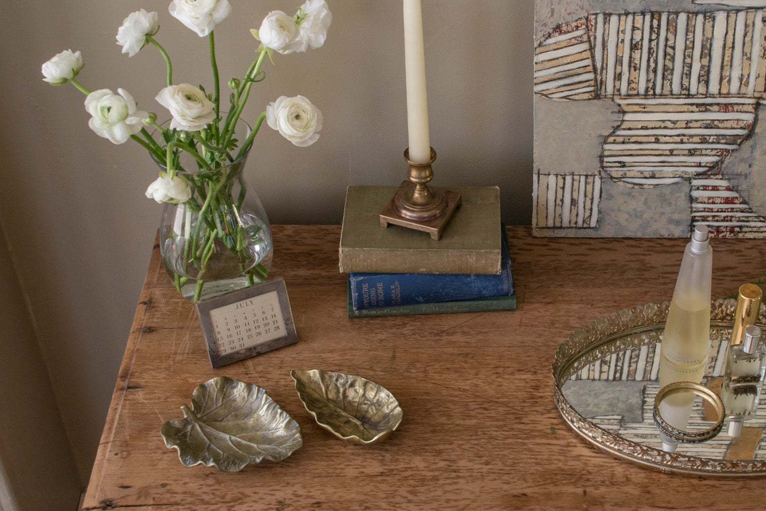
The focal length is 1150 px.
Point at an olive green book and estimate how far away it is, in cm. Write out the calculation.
Pixel: (434, 306)
Edges: (347, 310), (516, 304)
Size in pixels = √((516 − 347)² + (310 − 304)²) = 169 px
Physical size ≈ 17.5 cm
Depth = focal length × physical size ÷ size in pixels = 1150 × 17.5 ÷ 169 = 119.1 cm
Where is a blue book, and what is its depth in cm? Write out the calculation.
Pixel: (427, 286)
Edges: (351, 294), (510, 277)
Size in pixels = √((510 − 351)² + (294 − 277)²) = 160 px
Physical size ≈ 16.7 cm
Depth = focal length × physical size ÷ size in pixels = 1150 × 16.7 ÷ 160 = 120.0 cm
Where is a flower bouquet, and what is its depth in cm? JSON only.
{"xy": [206, 140], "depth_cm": 111.4}
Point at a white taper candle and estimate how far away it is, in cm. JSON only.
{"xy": [414, 51], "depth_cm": 111.1}
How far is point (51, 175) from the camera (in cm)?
135.3
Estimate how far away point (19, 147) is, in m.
1.33
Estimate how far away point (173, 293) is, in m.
1.24
